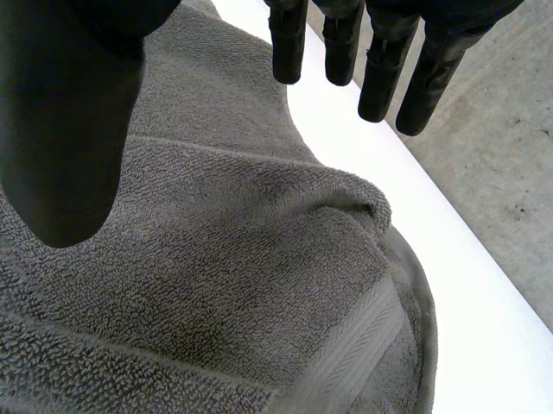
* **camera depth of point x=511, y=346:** 41 centimeters
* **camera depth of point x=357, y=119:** 57 centimeters
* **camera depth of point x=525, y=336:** 44 centimeters
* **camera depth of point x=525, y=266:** 52 centimeters
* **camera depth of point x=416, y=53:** 61 centimeters
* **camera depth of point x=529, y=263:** 52 centimeters
